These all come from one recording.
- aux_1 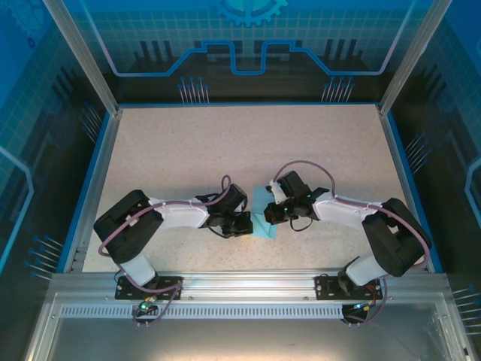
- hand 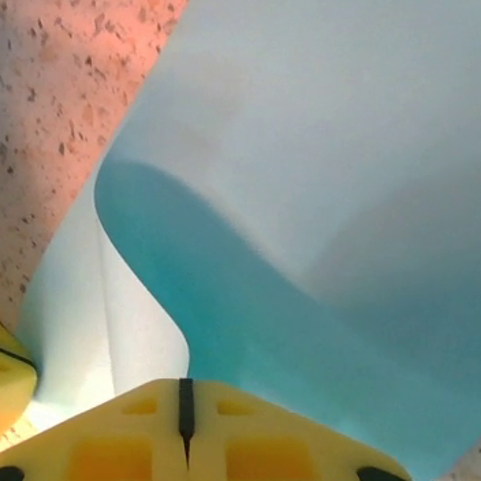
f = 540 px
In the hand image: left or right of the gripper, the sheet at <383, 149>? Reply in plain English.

Horizontally, the sheet at <383, 149> is offset from the gripper to the right.

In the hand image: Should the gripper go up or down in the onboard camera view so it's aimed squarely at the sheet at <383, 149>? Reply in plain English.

To point right at the sheet at <383, 149>, the image-frame shift for the gripper is up.

